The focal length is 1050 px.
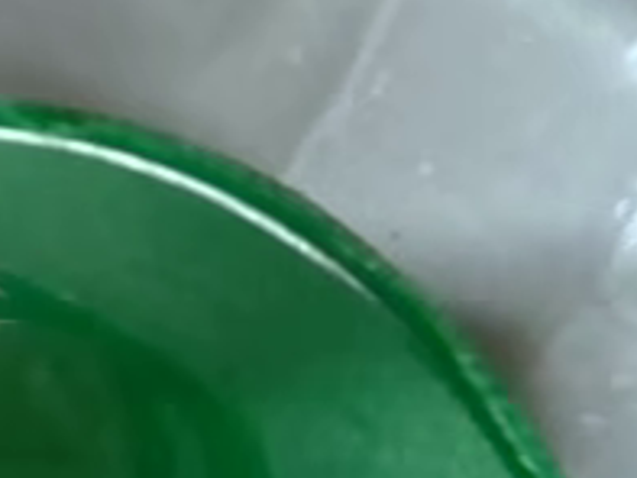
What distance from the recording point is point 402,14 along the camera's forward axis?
13.4 cm

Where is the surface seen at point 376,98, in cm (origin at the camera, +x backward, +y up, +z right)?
(-13.4, 1.8, 0.7)

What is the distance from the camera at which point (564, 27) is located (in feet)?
0.443

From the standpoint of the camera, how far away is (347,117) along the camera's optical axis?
0.134 m

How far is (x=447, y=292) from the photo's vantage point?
0.136 meters

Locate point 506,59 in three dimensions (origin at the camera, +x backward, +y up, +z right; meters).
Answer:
(-0.135, 0.022, 0.022)

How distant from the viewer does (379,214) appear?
0.135 meters

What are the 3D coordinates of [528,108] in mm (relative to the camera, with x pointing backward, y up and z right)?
(-136, 16, 25)

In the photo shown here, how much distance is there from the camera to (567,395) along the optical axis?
13.7 cm

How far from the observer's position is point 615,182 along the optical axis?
0.448 feet

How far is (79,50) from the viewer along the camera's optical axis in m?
0.131

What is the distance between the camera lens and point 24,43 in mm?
130
